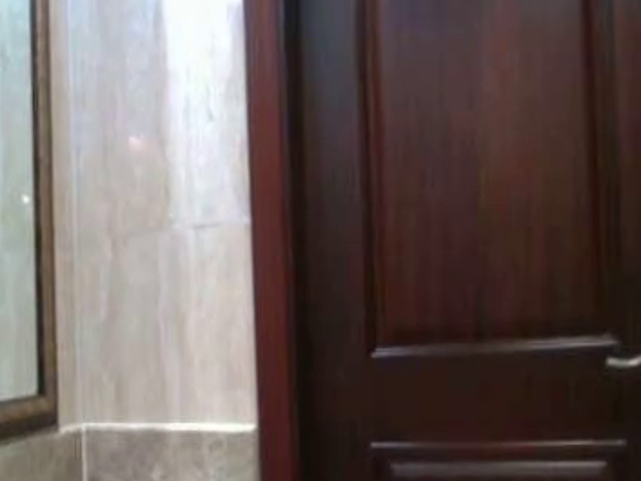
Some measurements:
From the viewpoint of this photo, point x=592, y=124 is 1.088 m away.
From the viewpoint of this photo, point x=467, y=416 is 1.087 m away.
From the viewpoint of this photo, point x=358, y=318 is 1.140 m away.
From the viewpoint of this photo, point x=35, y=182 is 1.052 m away.
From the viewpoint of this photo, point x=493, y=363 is 1.087 m away.
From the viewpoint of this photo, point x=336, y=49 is 1.195 m away.
